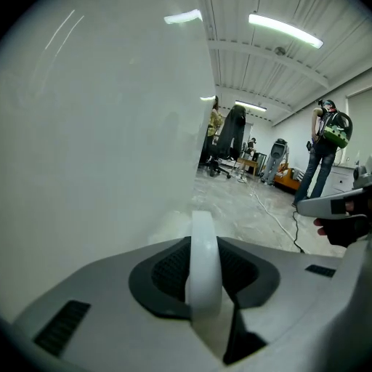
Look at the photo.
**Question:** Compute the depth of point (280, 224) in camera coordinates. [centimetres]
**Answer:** approximately 48.5cm

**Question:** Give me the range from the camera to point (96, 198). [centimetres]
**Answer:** approximately 9.9cm

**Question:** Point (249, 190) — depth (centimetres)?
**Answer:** approximately 117.3cm

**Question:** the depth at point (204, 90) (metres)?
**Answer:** approximately 0.276m

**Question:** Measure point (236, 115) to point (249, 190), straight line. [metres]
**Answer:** approximately 0.997m

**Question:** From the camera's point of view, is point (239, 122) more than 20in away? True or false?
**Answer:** true

